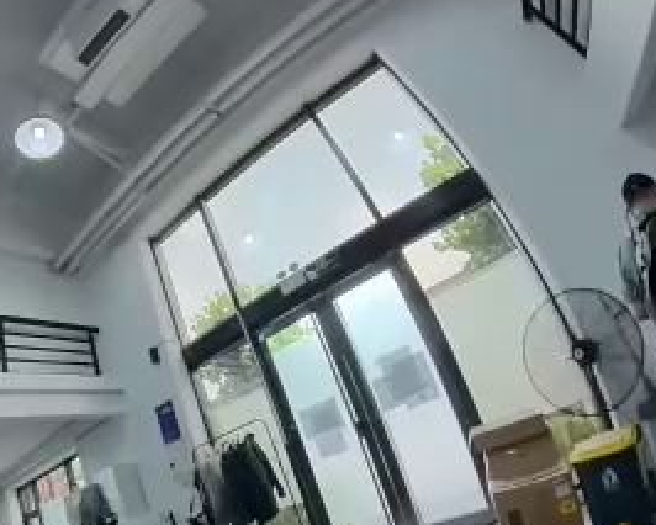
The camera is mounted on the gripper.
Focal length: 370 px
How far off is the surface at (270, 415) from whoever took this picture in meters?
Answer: It's about 3.53m away.
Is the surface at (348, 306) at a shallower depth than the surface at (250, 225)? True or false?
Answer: true
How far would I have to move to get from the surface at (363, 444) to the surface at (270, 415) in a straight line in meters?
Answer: About 1.03m.
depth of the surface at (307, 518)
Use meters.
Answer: Maybe 2.95m.
